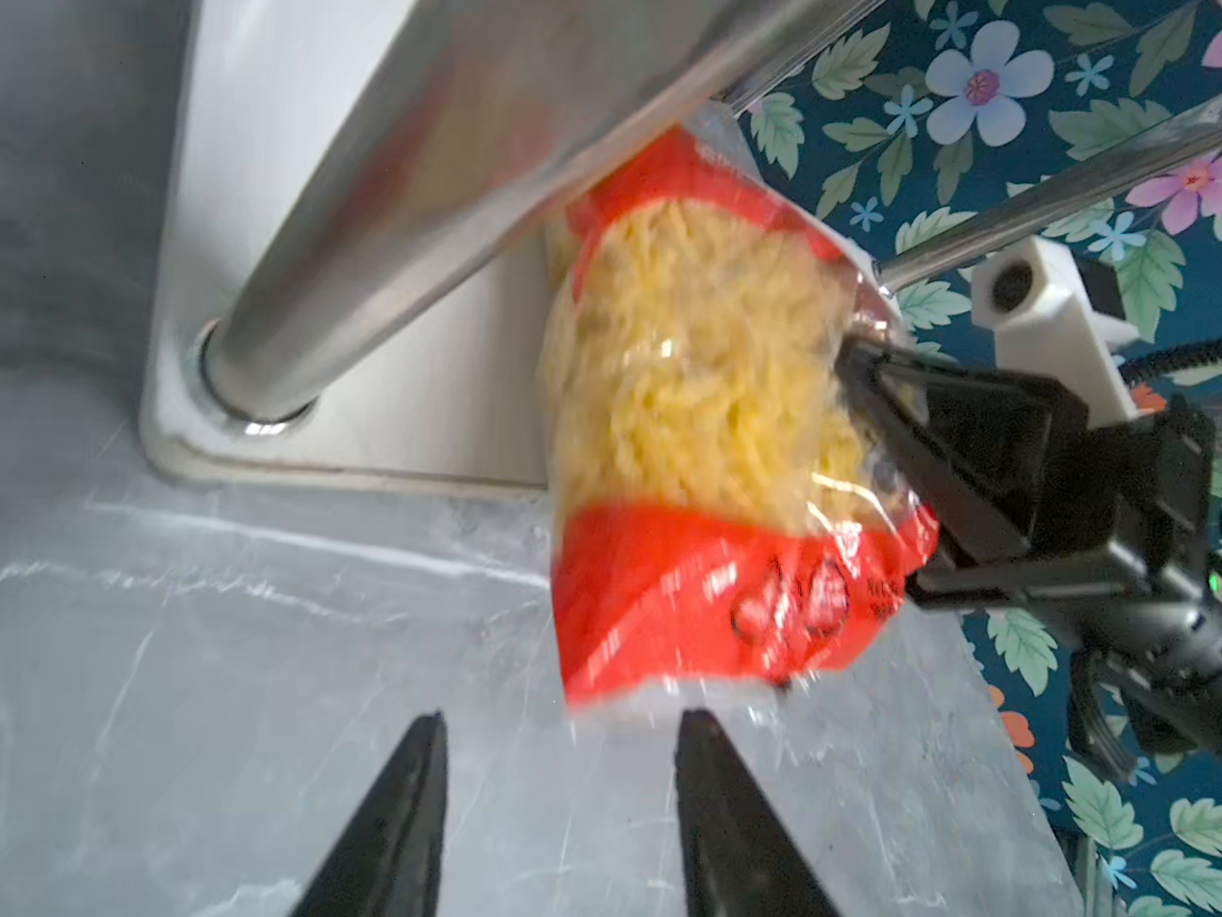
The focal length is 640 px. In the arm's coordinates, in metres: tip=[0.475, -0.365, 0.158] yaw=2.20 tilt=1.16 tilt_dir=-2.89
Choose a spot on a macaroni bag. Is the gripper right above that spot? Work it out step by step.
Macaroni bag: at (682, 395)
Spot straight below the gripper: (246, 786)
Gap right in the picture ≈ 0.058 m
Gap up in the picture ≈ 0.086 m
Picture right, in the arm's axes = (cos(yaw), sin(yaw)) = (cos(2.20), sin(2.20)) = (-0.589, 0.808)
Picture up, in the arm's axes = (-sin(yaw), cos(yaw)) = (-0.808, -0.589)
Move = gap right * picture right + gap up * picture up = 0.058 * (-0.589, 0.808) + 0.086 * (-0.808, -0.589) = (-0.104, -0.004) m
Goal = tip + move = (0.475, -0.365) + (-0.104, -0.004) = (0.371, -0.369) m
Length of the move = sqrt((-0.104)^2 + (-0.004)^2) = 0.104 m
Lined up (within 0.02 m)? 0.104 >= 0.02, so no
